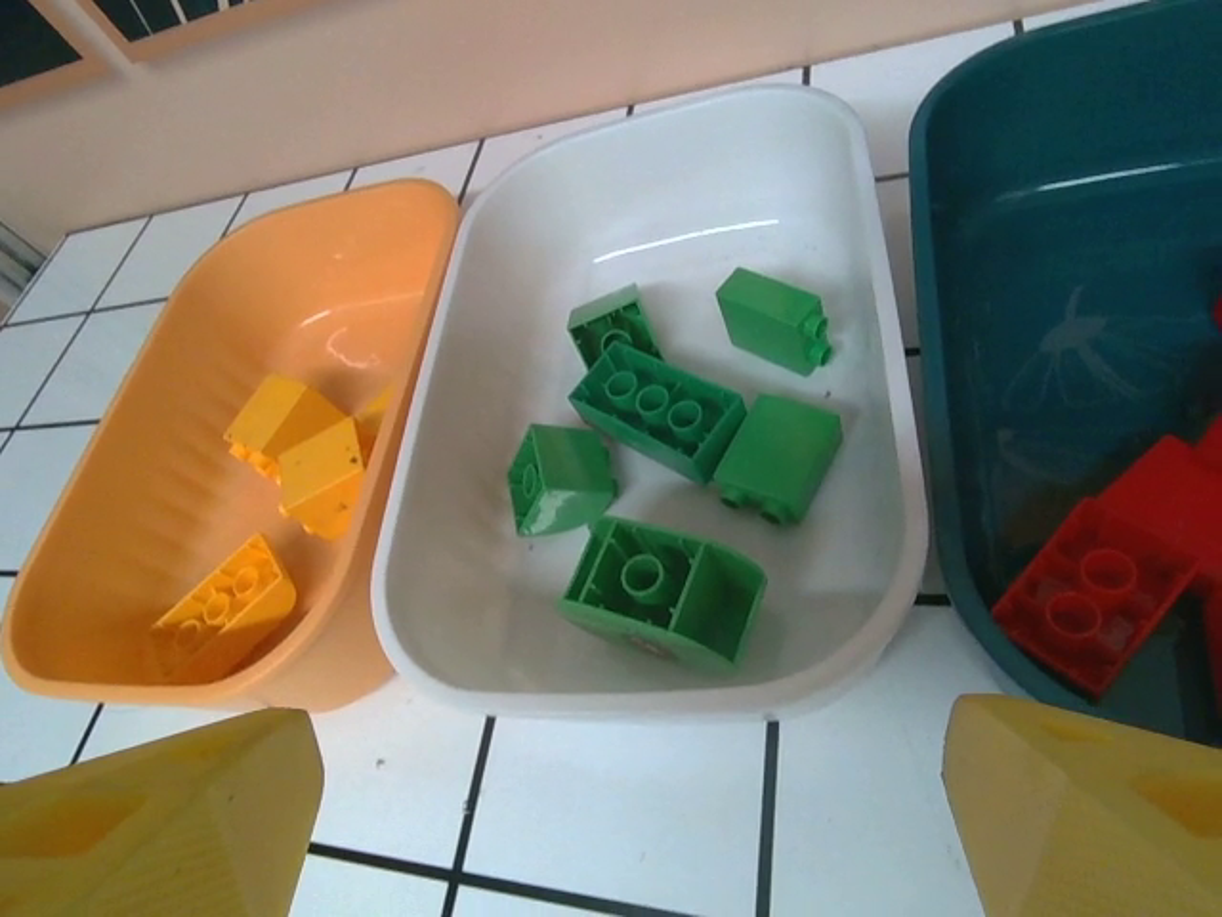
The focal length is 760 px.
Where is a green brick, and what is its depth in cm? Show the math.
Pixel: (774, 319)
Edge pixels: (719, 301), (828, 342)
Apparent size = √((828 - 719)² + (342 - 301)²) = 116 px
True size ≈ 4.4 cm
Distance = focal length × true size / apparent size = 760 × 4.4 / 116 = 28.8 cm
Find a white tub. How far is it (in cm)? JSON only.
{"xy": [663, 199], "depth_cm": 33.8}
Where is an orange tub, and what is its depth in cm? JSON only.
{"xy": [316, 295], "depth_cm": 40.8}
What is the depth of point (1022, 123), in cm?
27.6
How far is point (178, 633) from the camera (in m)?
0.309
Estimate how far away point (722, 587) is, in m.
0.229
